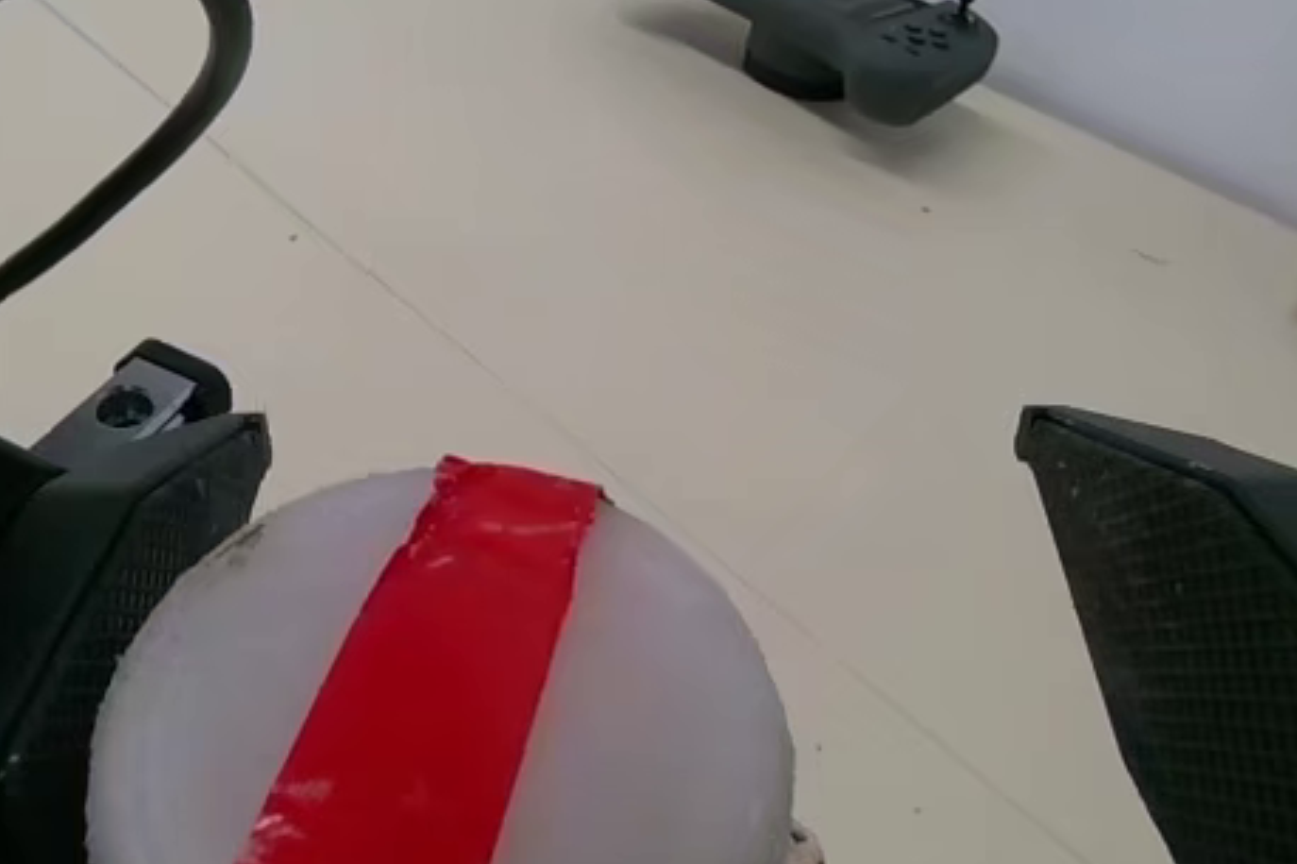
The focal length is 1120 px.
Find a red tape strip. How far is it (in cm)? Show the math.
Location: (437, 723)
Edges: (329, 672), (526, 734)
Span in pixels = sqrt((526 - 329)^2 + (734 - 672)^2) = 207 px
Actual span: about 1.2 cm
Depth = focal length * actual span / span in pixels = 1120 * 1.2 / 207 = 6.5 cm
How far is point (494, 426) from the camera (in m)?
0.36
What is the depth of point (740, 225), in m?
0.48
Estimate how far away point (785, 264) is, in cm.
46.0
